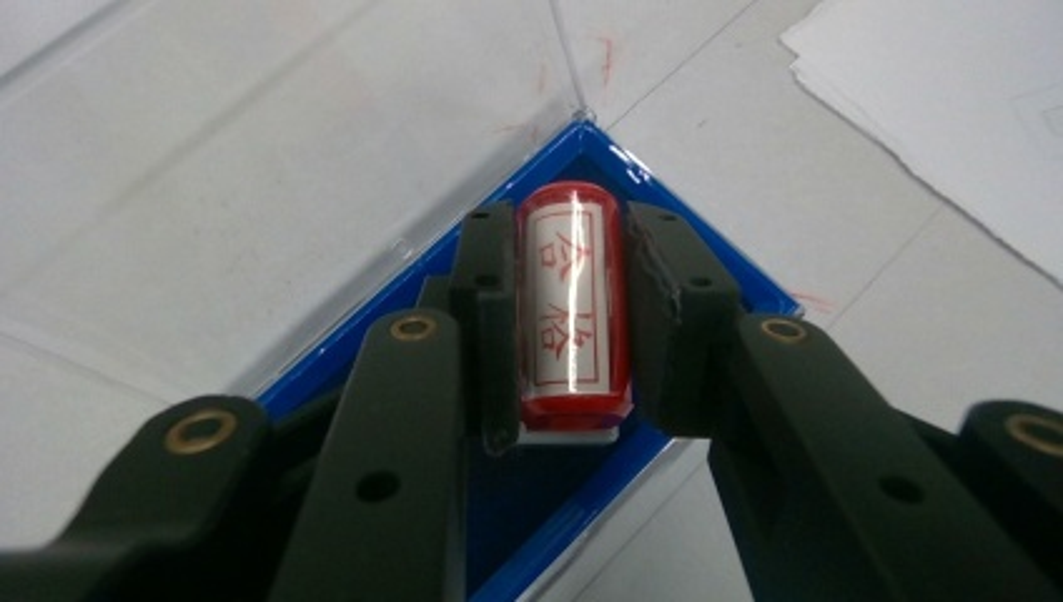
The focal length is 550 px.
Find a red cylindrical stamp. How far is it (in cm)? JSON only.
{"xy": [572, 307], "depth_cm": 10.2}
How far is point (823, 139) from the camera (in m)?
0.176
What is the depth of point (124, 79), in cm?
19.2
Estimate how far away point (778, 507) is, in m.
0.065
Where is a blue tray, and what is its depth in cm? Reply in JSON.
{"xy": [755, 287], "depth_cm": 14.7}
